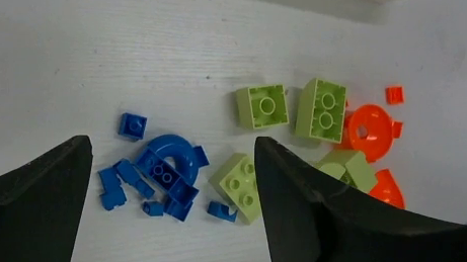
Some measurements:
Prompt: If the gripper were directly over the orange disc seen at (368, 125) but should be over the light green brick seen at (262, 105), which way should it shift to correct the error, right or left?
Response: left

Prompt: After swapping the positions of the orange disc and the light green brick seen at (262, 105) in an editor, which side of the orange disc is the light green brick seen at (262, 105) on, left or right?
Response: right

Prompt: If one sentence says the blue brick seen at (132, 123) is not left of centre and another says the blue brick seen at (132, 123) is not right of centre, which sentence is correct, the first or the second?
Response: the second

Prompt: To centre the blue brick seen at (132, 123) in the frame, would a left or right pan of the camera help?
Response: left

